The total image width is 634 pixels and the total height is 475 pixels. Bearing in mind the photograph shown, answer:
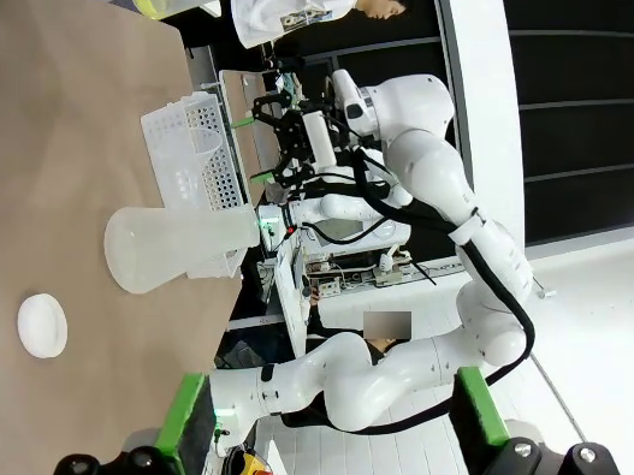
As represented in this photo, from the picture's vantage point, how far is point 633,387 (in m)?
2.681

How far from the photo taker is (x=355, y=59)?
426.8cm

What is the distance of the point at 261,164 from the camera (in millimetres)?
2195

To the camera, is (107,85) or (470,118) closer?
(107,85)

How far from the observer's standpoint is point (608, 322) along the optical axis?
344.9 cm

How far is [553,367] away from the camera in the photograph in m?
3.185

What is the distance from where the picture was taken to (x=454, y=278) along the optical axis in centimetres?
487.4

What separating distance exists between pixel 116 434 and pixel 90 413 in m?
0.046

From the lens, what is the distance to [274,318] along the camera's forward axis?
6.993 feet

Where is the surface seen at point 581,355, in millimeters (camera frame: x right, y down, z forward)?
(2300, 1007, 3202)

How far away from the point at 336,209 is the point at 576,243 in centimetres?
414.5

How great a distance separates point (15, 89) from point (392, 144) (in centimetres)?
50.9

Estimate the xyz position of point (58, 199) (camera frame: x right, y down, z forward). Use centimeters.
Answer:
(-25.1, -4.0, 37.1)

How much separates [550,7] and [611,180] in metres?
2.272

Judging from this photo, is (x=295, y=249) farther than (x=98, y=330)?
Yes

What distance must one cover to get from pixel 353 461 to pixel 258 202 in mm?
2012

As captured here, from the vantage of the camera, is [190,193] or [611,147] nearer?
[190,193]

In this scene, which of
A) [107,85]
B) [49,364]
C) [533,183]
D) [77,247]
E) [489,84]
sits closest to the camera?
[49,364]

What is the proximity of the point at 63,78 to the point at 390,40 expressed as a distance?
4.357 meters

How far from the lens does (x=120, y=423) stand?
1.294 ft

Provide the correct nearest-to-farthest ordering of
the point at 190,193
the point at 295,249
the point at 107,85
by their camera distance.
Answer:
the point at 107,85 < the point at 190,193 < the point at 295,249

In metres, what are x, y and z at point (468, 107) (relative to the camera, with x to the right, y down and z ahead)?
(1.555, -1.359, 4.192)

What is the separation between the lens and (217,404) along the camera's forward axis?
85.6cm
